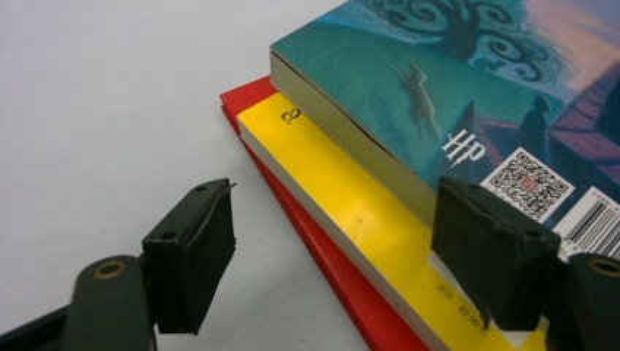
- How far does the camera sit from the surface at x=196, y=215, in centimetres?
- Roughly 7.4 centimetres from the viewpoint.
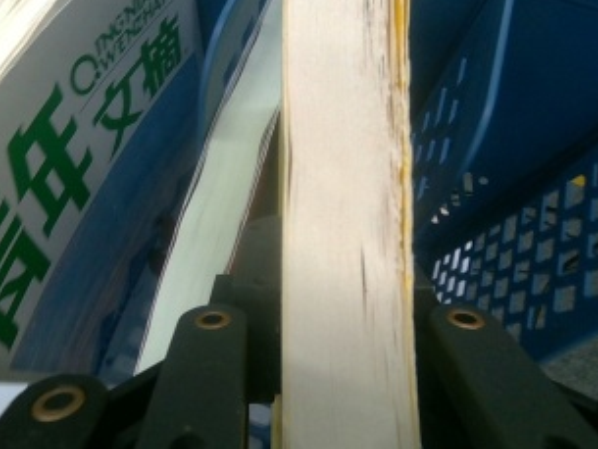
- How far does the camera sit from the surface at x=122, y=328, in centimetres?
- Roughly 26.5 centimetres from the viewpoint.
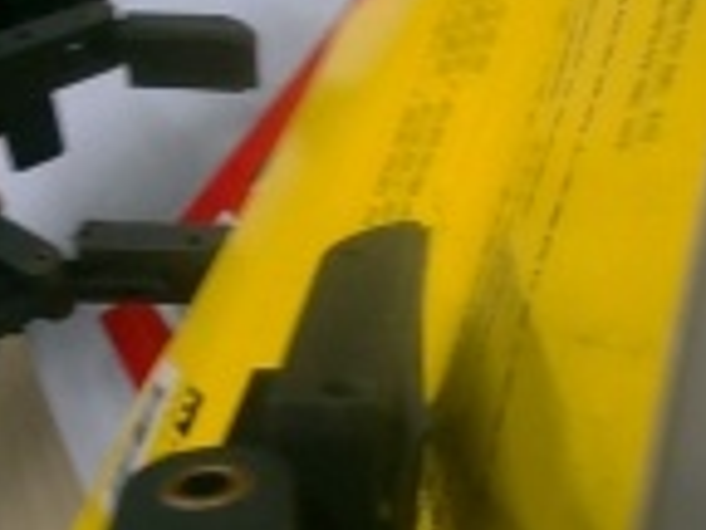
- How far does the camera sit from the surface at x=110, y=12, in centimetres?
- Roughly 31.9 centimetres from the viewpoint.
